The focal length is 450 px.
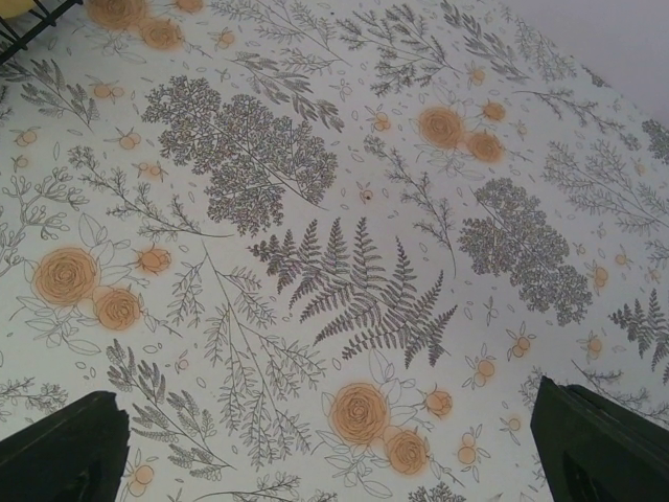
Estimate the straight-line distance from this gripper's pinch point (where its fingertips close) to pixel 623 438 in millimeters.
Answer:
51

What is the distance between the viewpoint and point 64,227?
0.301 metres

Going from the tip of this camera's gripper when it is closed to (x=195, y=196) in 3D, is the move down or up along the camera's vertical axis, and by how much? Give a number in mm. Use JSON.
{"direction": "up", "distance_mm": 74}

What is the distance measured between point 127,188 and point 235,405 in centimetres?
16.9

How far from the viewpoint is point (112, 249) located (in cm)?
30.2

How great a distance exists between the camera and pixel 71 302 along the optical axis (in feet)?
0.945

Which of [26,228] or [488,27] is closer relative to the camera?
[26,228]

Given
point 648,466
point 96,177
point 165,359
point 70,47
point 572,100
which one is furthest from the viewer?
point 572,100

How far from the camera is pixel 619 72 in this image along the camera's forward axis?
41.7 cm

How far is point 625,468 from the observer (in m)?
0.071

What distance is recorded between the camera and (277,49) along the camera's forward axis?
37.3 cm

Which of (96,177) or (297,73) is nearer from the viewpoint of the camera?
(96,177)

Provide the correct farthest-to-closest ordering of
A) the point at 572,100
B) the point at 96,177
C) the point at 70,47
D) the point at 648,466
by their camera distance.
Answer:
1. the point at 572,100
2. the point at 70,47
3. the point at 96,177
4. the point at 648,466

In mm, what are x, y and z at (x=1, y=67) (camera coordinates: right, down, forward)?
(-244, -135, 325)

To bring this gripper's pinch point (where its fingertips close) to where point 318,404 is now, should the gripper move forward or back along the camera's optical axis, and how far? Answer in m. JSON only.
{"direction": "forward", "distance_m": 0.203}

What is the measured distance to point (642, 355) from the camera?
0.353 metres

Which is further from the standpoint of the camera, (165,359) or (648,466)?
(165,359)

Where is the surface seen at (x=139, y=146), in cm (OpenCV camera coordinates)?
(-14.3, -7.6, 32.7)

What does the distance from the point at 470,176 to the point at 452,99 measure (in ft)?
0.239

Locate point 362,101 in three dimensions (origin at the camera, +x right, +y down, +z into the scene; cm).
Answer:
(2.3, -12.3, 37.3)

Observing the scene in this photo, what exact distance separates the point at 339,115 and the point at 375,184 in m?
0.066

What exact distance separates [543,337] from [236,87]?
1.007 feet

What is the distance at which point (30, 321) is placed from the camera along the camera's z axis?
281mm

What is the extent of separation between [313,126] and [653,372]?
1.085 feet

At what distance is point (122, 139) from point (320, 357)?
21.3cm

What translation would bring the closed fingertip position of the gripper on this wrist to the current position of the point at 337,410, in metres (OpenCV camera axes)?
(0.001, 0.072, 0.204)

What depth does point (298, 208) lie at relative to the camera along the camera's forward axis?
0.335 metres
